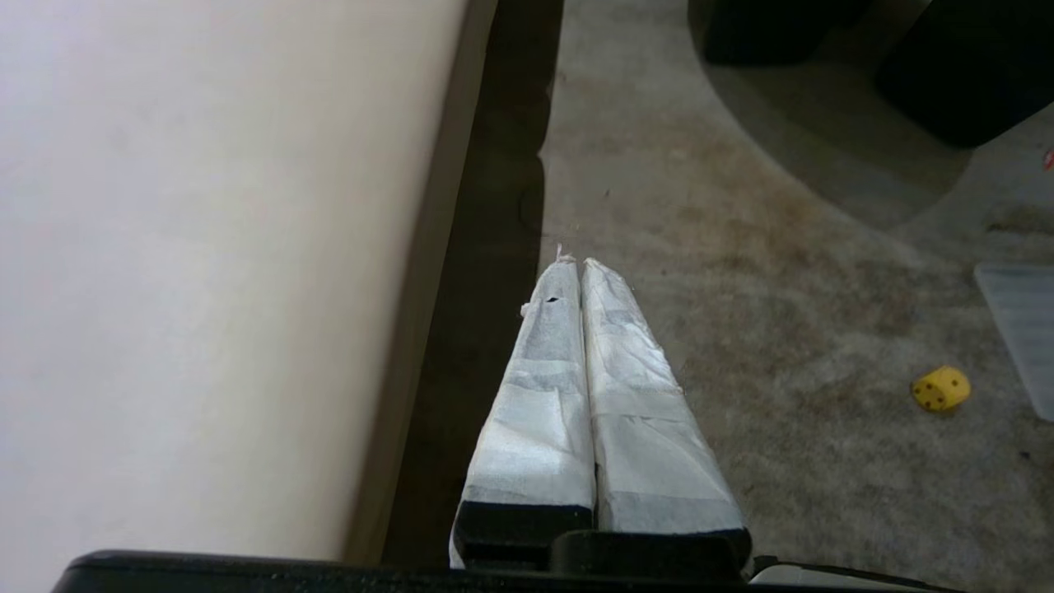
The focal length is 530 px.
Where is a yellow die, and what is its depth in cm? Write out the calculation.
Location: (939, 389)
Opposite edges: (931, 370), (952, 410)
Span in the image = sqrt((952 - 931)^2 + (410 - 370)^2) = 45 px
Real span: about 6.1 cm
Distance from the camera = focal length * real span / span in the image = 530 * 6.1 / 45 = 71.8 cm
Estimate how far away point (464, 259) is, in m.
0.82
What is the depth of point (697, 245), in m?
0.88
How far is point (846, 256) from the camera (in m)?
0.90
